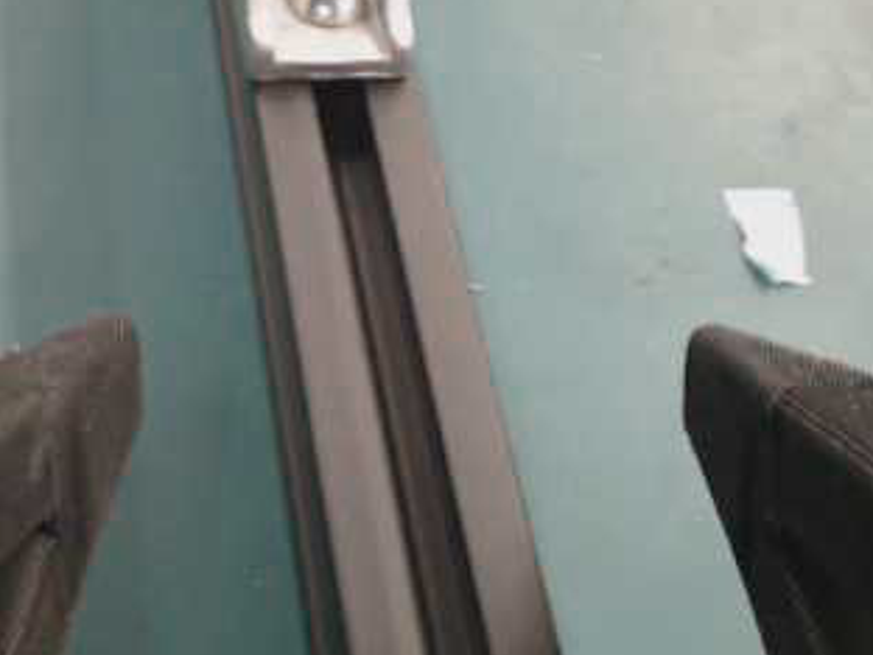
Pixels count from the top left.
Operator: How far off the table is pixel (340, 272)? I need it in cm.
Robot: Relative to the table, the height of pixel (340, 272) is 3.6 cm.
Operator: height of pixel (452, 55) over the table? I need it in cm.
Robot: Relative to the table, the height of pixel (452, 55) is 0.0 cm.
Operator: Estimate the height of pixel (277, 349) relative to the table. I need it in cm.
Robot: Pixel (277, 349) is 2.8 cm above the table.
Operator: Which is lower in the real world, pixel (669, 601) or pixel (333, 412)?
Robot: The one that's lower is pixel (669, 601).
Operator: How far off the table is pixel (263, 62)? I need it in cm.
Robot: Measured up from the table, pixel (263, 62) is at 4.0 cm.
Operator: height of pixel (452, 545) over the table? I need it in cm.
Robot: Pixel (452, 545) is 3.5 cm above the table.
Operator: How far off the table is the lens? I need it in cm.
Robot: The lens's height over the table is 17.2 cm.
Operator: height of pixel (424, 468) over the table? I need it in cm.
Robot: Measured up from the table, pixel (424, 468) is at 3.4 cm.
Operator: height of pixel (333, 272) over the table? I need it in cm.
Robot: Measured up from the table, pixel (333, 272) is at 3.6 cm.
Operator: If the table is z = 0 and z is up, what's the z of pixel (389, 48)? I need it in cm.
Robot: Relative to the table, the height of pixel (389, 48) is 4.0 cm.
